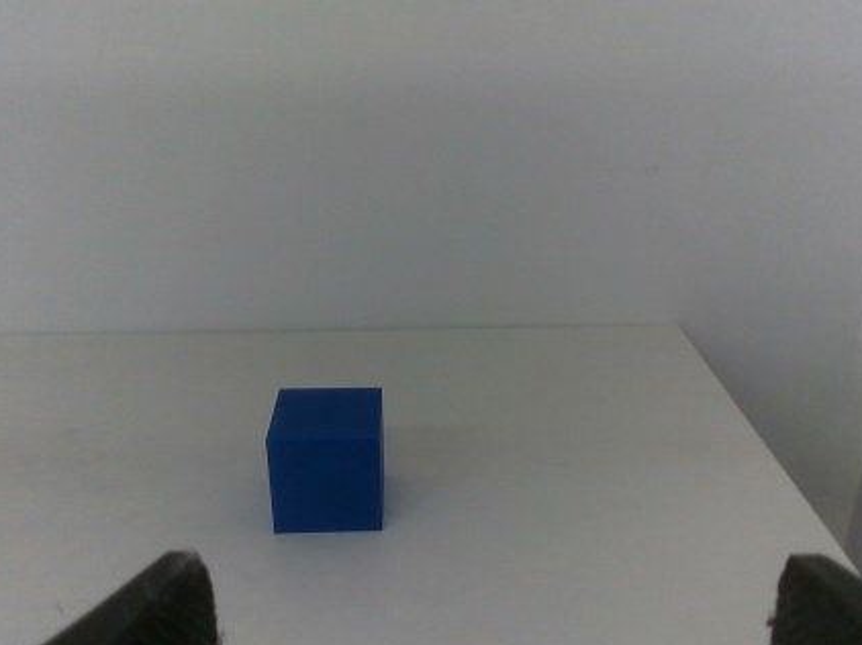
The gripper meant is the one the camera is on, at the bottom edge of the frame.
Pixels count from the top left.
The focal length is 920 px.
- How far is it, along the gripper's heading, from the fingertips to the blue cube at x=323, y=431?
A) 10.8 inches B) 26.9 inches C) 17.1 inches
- A
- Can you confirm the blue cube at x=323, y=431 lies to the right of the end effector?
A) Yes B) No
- B
